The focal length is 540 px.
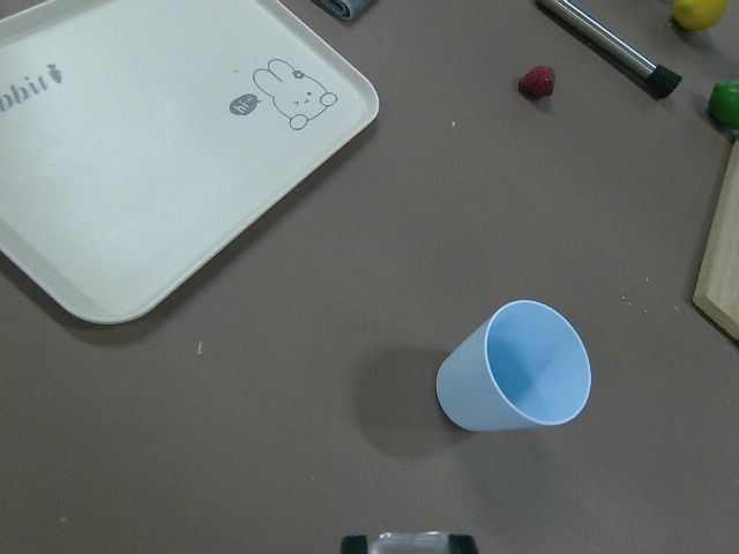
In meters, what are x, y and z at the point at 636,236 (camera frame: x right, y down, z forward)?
(0.268, -0.044, 0.540)

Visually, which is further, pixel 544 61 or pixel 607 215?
pixel 544 61

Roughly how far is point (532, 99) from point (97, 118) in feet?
1.39

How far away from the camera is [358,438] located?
0.35 meters

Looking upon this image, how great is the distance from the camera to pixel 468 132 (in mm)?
513

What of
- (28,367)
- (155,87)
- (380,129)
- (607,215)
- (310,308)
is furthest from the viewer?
(607,215)

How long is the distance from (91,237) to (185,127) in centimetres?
11.2

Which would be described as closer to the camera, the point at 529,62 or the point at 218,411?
the point at 218,411

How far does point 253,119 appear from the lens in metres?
0.42

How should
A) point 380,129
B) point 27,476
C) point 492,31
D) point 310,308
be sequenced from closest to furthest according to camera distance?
point 27,476, point 310,308, point 380,129, point 492,31

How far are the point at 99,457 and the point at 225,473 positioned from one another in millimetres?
68

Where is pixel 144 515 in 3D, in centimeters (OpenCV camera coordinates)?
(-12.1, 12.6, 28.7)

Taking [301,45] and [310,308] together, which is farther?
[301,45]

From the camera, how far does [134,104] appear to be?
0.39 m

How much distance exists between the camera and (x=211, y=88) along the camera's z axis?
422mm

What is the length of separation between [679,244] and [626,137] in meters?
0.14

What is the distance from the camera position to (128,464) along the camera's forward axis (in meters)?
0.29

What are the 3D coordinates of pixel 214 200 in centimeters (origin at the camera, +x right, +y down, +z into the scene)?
(-11.1, -5.7, 38.1)

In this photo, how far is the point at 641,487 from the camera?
41.3cm

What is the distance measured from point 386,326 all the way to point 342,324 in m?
0.03

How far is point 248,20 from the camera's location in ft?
1.53

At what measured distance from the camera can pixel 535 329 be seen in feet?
1.18

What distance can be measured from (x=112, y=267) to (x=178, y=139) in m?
0.11
